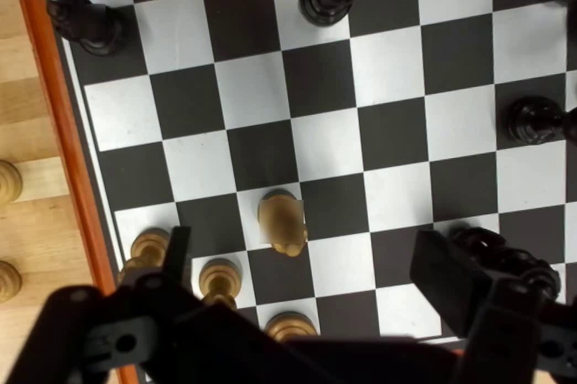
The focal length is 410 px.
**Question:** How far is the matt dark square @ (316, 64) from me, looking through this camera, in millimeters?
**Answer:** 238 mm

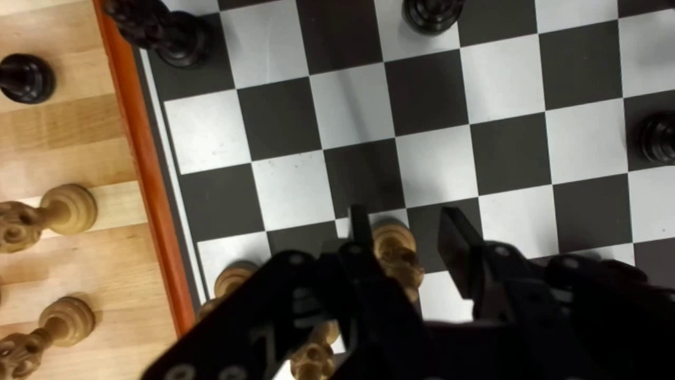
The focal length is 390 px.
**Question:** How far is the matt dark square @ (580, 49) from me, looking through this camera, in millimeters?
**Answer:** 199 mm

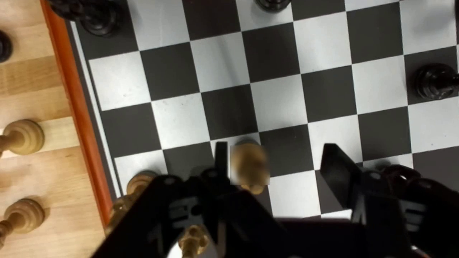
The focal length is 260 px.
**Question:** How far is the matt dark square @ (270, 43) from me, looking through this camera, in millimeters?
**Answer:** 201 mm

